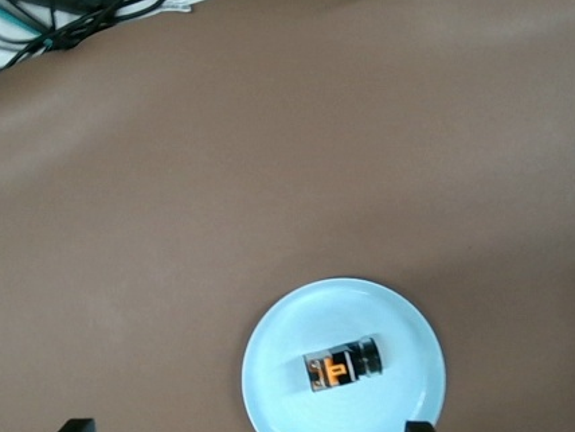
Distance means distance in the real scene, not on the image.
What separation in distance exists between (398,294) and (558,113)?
23.1 centimetres

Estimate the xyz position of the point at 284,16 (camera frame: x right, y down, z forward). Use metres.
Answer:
(-0.003, -0.190, 0.512)

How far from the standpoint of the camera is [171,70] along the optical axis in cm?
50.8

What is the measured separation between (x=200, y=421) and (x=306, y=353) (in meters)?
0.121

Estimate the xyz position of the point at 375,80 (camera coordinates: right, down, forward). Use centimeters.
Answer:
(8.4, -12.9, 50.7)

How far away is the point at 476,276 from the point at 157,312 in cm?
30.5

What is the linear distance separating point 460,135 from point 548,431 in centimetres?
29.4

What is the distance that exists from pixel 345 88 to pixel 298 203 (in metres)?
0.119

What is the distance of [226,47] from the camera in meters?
0.510

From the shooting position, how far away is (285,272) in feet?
1.617

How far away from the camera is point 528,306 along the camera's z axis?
19.32 inches

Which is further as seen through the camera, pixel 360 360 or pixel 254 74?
pixel 254 74

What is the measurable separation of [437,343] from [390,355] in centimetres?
4.4

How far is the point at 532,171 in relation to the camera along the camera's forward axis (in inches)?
19.70

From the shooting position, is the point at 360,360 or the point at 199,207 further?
the point at 199,207

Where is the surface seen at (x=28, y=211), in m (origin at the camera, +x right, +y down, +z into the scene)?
(-0.248, -0.004, 0.498)

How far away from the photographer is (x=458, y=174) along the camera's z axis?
500 mm

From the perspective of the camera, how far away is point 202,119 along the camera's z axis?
504 mm

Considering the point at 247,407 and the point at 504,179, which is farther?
the point at 504,179

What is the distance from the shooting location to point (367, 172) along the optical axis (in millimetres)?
500

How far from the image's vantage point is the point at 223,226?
496mm
